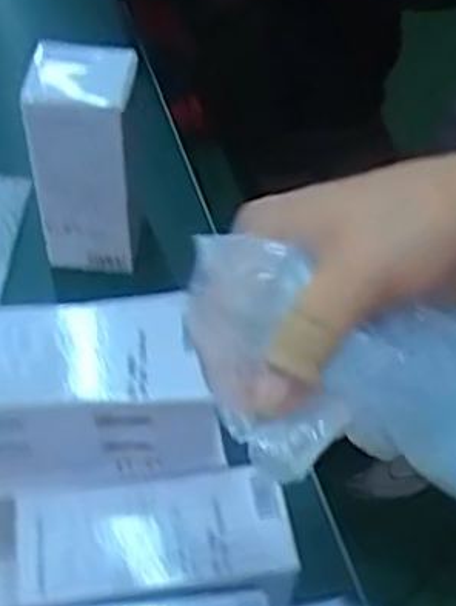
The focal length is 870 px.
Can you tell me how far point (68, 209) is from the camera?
685 millimetres

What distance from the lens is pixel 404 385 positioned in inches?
13.66

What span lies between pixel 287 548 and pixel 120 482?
0.362 ft

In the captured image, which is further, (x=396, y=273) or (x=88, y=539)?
(x=88, y=539)

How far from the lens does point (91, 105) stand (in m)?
0.611

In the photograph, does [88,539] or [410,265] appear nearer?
[410,265]

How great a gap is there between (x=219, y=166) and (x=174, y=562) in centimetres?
113.1

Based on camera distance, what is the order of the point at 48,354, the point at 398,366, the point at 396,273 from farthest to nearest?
1. the point at 48,354
2. the point at 398,366
3. the point at 396,273

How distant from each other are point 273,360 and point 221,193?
133.0 cm

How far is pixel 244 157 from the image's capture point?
62.52 inches

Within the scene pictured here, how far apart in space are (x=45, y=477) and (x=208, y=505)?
0.100 meters

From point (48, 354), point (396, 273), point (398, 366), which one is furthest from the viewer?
point (48, 354)

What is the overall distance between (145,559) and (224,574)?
0.047 m

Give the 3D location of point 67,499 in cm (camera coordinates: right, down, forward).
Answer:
(-9.9, 12.0, 52.5)

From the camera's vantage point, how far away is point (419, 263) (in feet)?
1.029

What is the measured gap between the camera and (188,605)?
0.483m

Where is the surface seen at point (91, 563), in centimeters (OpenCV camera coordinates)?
(-8.0, 15.2, 49.6)

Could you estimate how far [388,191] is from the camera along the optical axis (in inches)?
12.41

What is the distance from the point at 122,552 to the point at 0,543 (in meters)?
0.091

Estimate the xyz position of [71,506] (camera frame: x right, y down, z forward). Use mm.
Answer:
(-96, 125, 527)

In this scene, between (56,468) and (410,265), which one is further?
(56,468)

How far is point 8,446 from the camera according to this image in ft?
1.679

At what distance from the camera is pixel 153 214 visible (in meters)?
0.872
